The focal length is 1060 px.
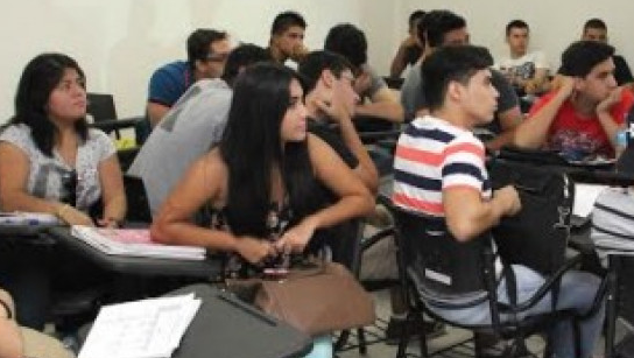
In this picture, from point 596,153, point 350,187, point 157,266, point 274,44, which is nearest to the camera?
point 157,266

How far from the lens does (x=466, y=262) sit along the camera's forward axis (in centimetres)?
310

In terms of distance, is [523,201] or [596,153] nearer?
[523,201]

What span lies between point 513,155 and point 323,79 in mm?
779

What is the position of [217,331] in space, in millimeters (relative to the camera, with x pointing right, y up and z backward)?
(-189, -291, -2035)

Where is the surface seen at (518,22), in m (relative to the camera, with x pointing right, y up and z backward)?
(1.44, 1.12, -7.54)

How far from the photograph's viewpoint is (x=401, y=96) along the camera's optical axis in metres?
5.01

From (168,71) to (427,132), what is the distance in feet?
6.77

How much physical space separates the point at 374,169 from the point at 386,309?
1138 millimetres

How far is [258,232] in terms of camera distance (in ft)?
9.99

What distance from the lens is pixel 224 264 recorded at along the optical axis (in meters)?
2.88

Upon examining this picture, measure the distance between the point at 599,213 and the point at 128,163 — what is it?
2069mm

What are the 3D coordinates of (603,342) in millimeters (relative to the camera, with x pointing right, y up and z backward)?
(860, -491, -3139)

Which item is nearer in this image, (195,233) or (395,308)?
(195,233)

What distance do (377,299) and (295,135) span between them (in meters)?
1.89

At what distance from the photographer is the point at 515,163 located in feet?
10.9

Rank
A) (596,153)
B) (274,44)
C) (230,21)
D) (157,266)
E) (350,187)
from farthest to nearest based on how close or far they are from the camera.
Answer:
1. (230,21)
2. (274,44)
3. (596,153)
4. (350,187)
5. (157,266)

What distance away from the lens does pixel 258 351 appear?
1.92 m

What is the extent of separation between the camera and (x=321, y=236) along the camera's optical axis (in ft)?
10.5

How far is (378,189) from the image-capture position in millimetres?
3802

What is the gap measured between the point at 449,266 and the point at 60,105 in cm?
139

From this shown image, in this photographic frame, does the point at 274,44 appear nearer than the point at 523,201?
No

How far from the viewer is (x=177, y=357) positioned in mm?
1913
